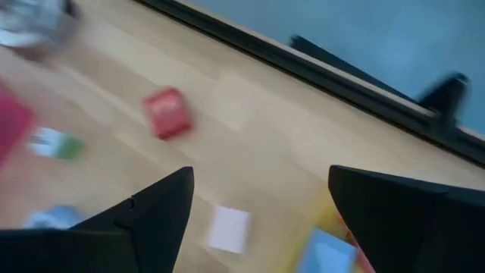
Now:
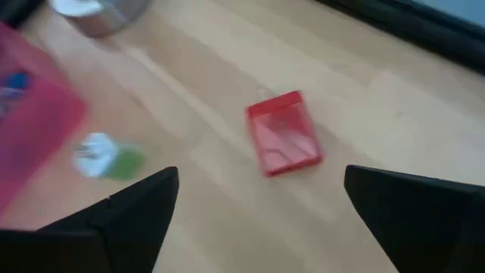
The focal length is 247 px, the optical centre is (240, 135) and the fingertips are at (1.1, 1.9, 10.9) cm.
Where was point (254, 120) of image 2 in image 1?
[147, 105]
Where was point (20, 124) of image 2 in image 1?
out of view
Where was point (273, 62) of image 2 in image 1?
[161, 68]
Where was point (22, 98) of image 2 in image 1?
out of view
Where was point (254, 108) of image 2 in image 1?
[146, 98]
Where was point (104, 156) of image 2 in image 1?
[55, 143]
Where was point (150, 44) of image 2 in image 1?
[76, 60]
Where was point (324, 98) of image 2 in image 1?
[194, 89]
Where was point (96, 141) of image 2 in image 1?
[46, 133]
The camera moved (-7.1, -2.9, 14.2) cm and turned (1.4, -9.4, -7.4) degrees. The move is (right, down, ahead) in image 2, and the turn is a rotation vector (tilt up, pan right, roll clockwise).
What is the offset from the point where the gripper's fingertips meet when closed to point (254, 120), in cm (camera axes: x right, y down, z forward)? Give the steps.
Match in image 1: (147, 105)
Lens distortion: small
Without the rotation = (147, 105) rotated by (-1.4, 9.4, 7.4) degrees = (195, 104)
Shift in x = 195 − 254 = -59 px
Pixels from centre = 195 − 240 = -45 px
Depth = (focal length × move right − pixels from centre × move ahead) ÷ shift = (247 × (-7.1) − (-45) × 14.2) ÷ (-59) = (-1753.7 − (-639)) ÷ (-59) = -1114.7 ÷ (-59) = 18.9 cm
Right of the camera = (x − centre x) × depth ÷ focal length = (254 − 240) × 18.9 ÷ 247 = 1.1 cm
Down from the camera = (y − centre y) × depth ÷ focal length = (120 − 135) × 18.9 ÷ 247 = -1.1 cm
Offset = (right, down, depth) − fingertips = (1.1, -1.1, 18.9) − (1.1, 1.9, 10.9) = (0.0, -3.0, 8.0) cm
Is that point where the fingertips would close? no
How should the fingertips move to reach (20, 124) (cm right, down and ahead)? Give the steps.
Match in image 1: out of view, so can't triangulate
Depth by eye ≈ 22.9 cm
Right of the camera ≈ -20.7 cm
Down from the camera ≈ -1.0 cm
Offset = (right, down, depth) − fingertips = (-20.7, -1.0, 22.9) − (1.1, 1.9, 10.9) = (-21.8, -2.9, 12.0) cm
Is that point where the fingertips would close? no
